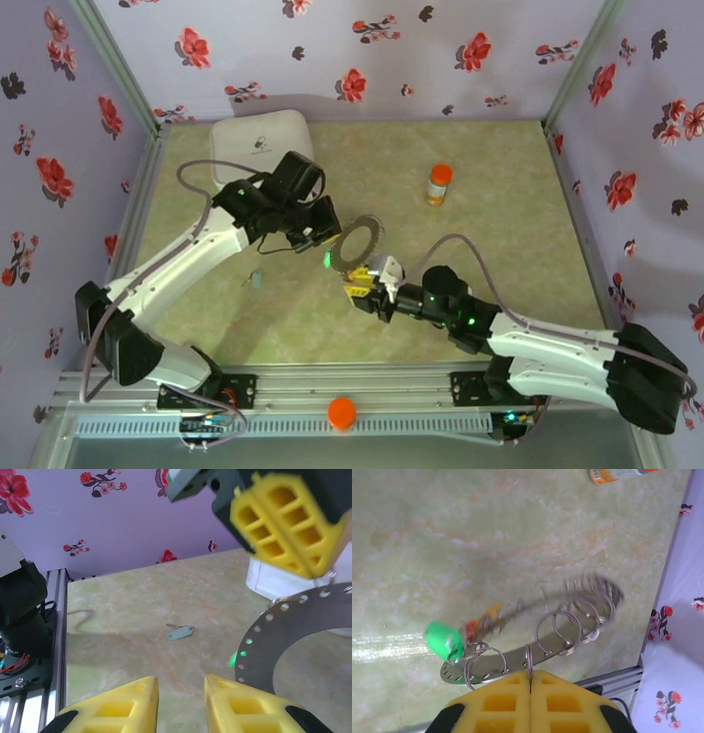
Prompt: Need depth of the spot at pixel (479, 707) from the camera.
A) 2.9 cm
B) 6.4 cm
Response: B

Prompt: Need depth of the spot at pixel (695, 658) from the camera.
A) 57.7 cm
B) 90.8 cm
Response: A

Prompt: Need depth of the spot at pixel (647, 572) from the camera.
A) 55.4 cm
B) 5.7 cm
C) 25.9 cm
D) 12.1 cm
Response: A

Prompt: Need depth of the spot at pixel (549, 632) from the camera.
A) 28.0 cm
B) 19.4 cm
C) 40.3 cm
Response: C

